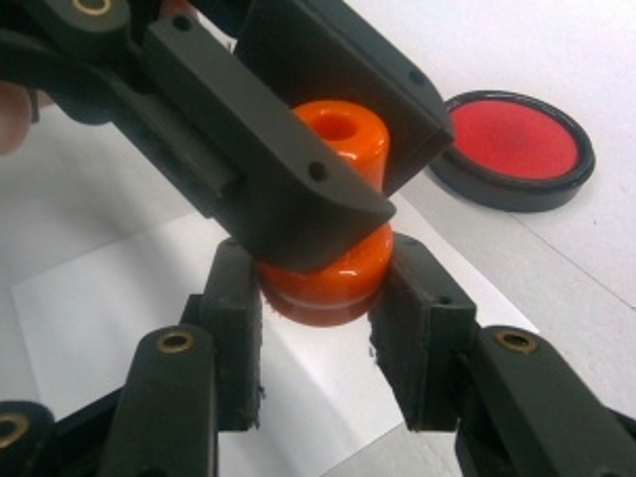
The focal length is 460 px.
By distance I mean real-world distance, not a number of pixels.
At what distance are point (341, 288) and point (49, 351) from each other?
0.11 m

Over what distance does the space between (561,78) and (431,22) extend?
0.09 metres

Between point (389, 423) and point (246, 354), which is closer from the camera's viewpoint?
point (246, 354)

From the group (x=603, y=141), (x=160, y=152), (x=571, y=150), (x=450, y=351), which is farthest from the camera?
(x=603, y=141)

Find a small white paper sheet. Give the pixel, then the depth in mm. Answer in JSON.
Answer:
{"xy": [103, 305], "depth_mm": 150}

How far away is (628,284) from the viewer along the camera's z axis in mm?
173

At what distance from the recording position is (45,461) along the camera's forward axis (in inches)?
2.59

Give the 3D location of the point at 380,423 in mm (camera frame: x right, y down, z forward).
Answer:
(18, 53, 133)

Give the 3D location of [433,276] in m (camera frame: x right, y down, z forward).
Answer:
(0.022, 0.007, 0.092)

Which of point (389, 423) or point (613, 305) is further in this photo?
point (613, 305)

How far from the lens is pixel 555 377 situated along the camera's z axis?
0.07 meters

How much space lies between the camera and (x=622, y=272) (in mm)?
177

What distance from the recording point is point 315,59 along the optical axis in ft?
0.21

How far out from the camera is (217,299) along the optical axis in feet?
0.29

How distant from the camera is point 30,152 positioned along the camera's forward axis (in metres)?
0.20

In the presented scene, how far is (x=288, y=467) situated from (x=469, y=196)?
5.05 inches

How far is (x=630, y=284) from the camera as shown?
173 mm

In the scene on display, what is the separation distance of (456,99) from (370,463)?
164 mm
